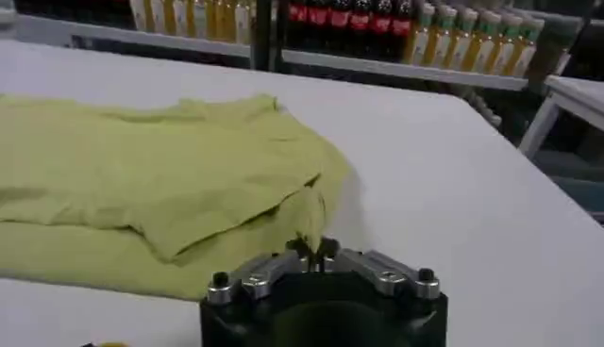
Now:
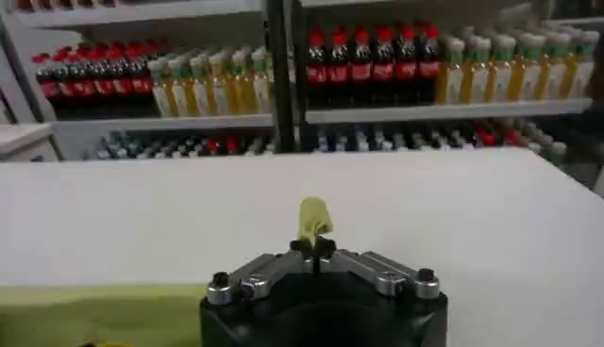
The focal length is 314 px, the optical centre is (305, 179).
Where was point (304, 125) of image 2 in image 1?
[279, 61]
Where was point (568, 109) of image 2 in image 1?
[509, 86]
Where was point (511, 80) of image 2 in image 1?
[467, 51]
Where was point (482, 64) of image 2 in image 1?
[446, 31]
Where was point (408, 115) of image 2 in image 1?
[375, 68]
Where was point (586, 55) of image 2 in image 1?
[531, 39]
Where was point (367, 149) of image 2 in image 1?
hidden
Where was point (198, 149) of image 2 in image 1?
hidden
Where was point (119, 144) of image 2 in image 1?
hidden
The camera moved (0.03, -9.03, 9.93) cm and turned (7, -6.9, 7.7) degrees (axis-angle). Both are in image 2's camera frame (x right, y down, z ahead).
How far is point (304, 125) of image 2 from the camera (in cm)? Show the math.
Same point in image 1: (279, 61)
Lens distortion: small
Corrected for the turn = (279, 61) rotated by (-7, 6.9, -7.7) degrees = (305, 105)
Disparity in y = 105 - 125 = -20 px
Pixels from centre = 105 - 179 = -74 px
Depth = (focal length × move down - pixels from centre × move ahead) / disparity = (314 × (-9.03) - (-74) × 9.93) / (-20) = (-2835.42 - (-734.82)) / (-20) = -2100.6 / (-20) = 105.0 cm
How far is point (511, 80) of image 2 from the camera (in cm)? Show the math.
Same point in image 1: (467, 51)
Lens distortion: small
Corrected for the turn = (467, 51) rotated by (-7, 6.9, -7.7) degrees = (492, 64)
Disparity in x = 492 - 511 = -19 px
Pixels from centre = 492 - 305 = 187 px
Depth = (focal length × move right - pixels from centre × move ahead) / disparity = (314 × 0.03 - 187 × 9.93) / (-19) = (9.42 - 1856.91) / (-19) = -1847.49 / (-19) = 97.2 cm
